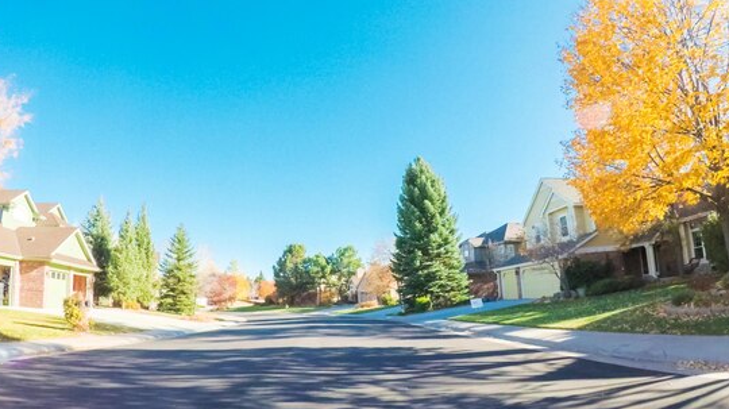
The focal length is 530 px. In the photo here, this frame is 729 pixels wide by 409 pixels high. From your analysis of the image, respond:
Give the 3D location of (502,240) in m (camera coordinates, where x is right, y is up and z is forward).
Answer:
(11.76, -3.11, 45.25)

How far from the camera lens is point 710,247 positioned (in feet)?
67.8

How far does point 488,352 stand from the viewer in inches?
468

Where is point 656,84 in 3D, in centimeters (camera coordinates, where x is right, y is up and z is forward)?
(629, 258, 1155)

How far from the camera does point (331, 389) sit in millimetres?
7821

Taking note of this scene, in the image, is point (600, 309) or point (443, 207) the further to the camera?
point (443, 207)

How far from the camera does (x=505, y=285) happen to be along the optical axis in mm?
40114

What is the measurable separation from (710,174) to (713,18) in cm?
377

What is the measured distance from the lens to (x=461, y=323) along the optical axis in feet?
73.3

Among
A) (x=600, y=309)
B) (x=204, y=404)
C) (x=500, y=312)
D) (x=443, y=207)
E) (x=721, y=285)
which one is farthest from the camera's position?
(x=443, y=207)

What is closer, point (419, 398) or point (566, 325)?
point (419, 398)

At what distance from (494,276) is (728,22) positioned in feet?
117

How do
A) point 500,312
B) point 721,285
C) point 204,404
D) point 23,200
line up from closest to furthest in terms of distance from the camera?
point 204,404
point 721,285
point 500,312
point 23,200

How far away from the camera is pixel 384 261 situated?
68.1 meters

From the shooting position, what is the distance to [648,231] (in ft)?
89.1

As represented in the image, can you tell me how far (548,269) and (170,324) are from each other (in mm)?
22356

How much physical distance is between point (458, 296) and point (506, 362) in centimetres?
2898

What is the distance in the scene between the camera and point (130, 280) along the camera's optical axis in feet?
131

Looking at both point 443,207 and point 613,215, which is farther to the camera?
point 443,207

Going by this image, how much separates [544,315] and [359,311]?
36.6 meters

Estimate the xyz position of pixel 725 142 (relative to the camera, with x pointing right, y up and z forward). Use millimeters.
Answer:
(7679, 1316, 11403)

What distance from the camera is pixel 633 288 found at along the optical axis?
25.8 metres

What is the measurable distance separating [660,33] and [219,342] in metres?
15.6
